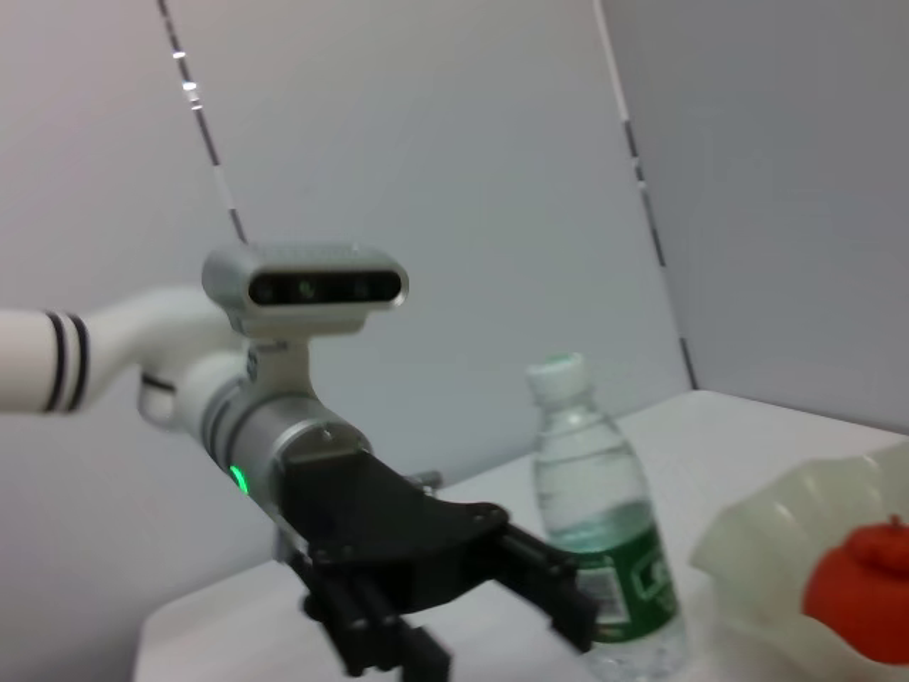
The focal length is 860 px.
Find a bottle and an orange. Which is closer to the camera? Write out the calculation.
Bottle: at (604, 526), depth ≈ 44.8 cm
Orange: at (859, 583), depth ≈ 39.7 cm
Compare the depths: 39.7 < 44.8
Answer: orange
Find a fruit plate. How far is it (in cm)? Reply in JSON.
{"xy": [767, 547], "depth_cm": 48.9}
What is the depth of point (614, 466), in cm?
45.1
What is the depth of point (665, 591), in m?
0.459
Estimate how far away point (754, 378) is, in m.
0.838
